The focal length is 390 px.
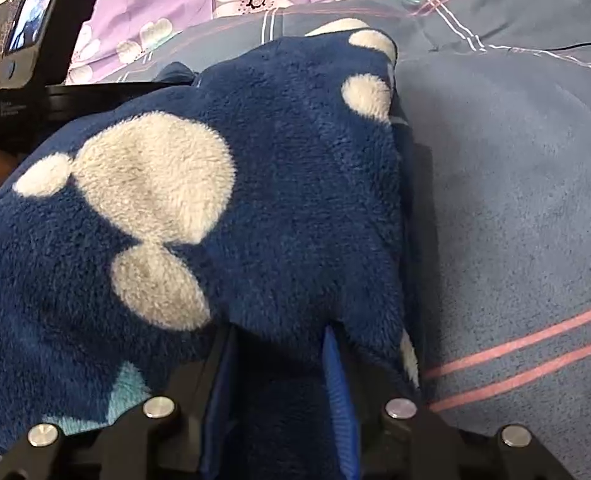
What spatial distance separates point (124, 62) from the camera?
2.907 ft

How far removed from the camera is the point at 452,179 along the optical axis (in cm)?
17.9

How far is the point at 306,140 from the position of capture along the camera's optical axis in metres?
0.137

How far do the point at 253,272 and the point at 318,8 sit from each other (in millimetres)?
633

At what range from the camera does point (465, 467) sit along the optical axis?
2.55 inches

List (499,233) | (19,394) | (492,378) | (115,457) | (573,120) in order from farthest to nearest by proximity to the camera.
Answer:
(573,120) > (499,233) > (492,378) > (19,394) > (115,457)

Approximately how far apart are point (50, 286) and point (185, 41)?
68.3cm

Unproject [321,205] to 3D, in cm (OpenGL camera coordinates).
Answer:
(0.9, 1.1, -12.8)

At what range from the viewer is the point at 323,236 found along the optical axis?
123 mm

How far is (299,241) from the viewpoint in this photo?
0.398ft

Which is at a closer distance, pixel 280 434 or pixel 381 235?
pixel 280 434

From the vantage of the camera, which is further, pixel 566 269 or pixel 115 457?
pixel 566 269

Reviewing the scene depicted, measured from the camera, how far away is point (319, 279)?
11.9 cm

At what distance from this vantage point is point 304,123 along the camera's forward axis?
0.139 metres

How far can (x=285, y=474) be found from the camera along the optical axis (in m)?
0.095

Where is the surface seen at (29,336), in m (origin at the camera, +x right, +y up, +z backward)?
(-0.079, -0.029, -0.093)

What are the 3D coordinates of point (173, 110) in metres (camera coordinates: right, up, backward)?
(-0.046, 0.049, -0.135)

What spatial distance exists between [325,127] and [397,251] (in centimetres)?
5.1

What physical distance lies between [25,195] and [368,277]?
11.6 centimetres

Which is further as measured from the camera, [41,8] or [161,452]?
[41,8]

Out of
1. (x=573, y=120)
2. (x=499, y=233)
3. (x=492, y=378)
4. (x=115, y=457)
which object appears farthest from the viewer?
(x=573, y=120)

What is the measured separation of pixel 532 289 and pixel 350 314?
0.077 m

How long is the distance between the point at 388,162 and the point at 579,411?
113 mm
